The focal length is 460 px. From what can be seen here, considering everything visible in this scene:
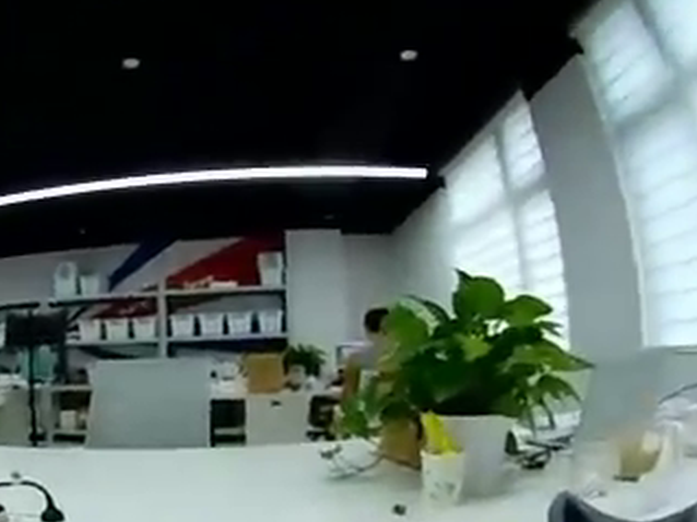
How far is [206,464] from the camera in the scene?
3.039 ft

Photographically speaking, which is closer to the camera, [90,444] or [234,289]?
[90,444]

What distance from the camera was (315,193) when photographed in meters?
5.215

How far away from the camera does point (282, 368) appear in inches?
123.20

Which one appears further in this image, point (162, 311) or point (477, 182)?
point (162, 311)

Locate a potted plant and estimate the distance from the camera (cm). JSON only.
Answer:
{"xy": [468, 363], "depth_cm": 70.5}

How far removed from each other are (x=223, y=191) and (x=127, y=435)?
374.8 cm

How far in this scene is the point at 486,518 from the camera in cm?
56.0

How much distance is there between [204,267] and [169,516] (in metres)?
5.023

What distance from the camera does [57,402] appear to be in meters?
4.413

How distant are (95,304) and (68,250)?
819 mm

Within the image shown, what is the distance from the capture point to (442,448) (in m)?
0.652

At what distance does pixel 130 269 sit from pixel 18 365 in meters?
1.827

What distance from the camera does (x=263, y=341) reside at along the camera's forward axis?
522.3 cm

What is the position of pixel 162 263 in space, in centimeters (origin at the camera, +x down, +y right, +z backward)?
(-0.5, -222.5, -525.5)

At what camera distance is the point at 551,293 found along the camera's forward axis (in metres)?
2.927

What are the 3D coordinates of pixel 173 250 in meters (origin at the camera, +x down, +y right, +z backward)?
(-0.163, -2.105, -5.331)
